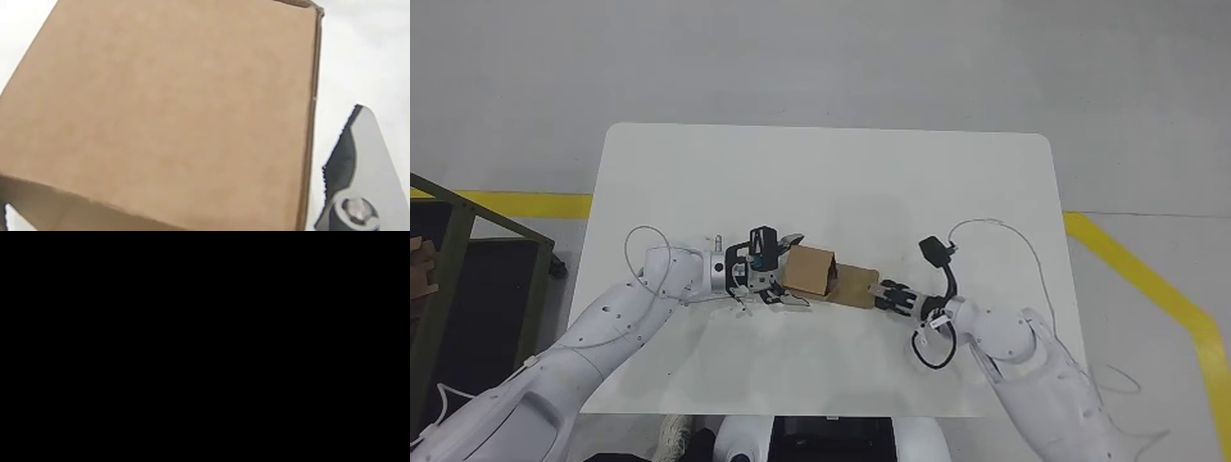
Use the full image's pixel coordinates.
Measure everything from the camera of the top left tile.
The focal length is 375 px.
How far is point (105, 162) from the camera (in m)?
0.090
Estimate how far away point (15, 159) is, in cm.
9.1
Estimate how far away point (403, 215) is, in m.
0.085
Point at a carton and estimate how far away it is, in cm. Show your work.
Position in the image: (167, 112)
Edges: (18, 65), (311, 151)
Size in the image = sqrt((311 - 18)^2 + (151 - 65)^2) = 305 px
True size ≈ 8.3 cm
Depth = focal length * true size / size in the image = 375 * 8.3 / 305 = 10.2 cm
